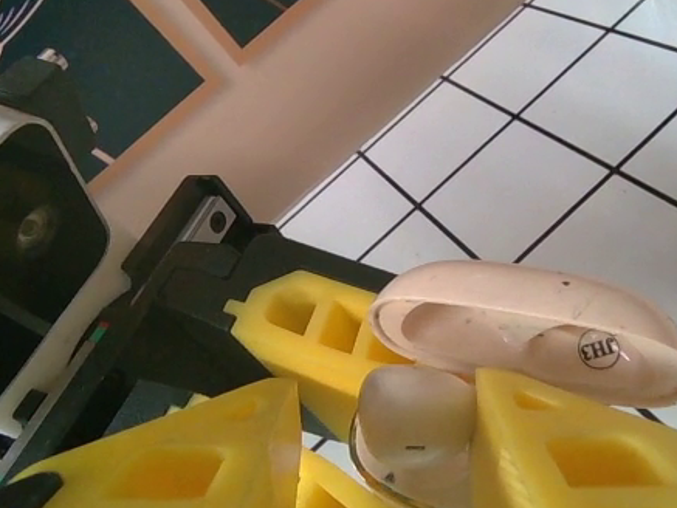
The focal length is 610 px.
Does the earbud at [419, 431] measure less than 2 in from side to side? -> Yep.
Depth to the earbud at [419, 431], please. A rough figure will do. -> Depth: 8 cm.
